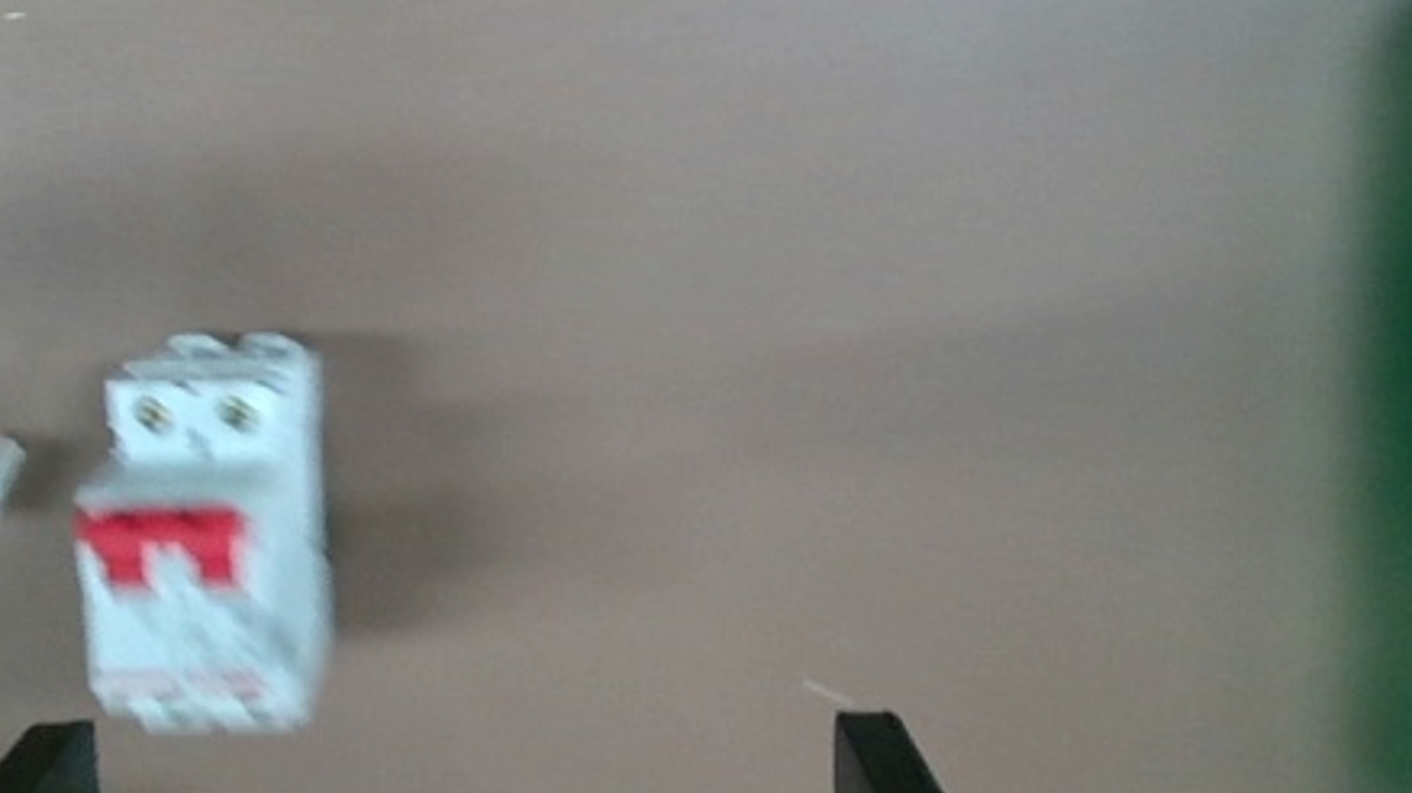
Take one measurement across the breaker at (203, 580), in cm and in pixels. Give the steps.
Physical span ≈ 9.1 cm
Opposite edges: (190, 336), (212, 728)
Apparent span = √((212 - 190)² + (728 - 336)²) = 393 px
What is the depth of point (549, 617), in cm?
31.8
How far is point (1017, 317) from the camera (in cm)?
30.7
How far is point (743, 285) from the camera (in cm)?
30.4
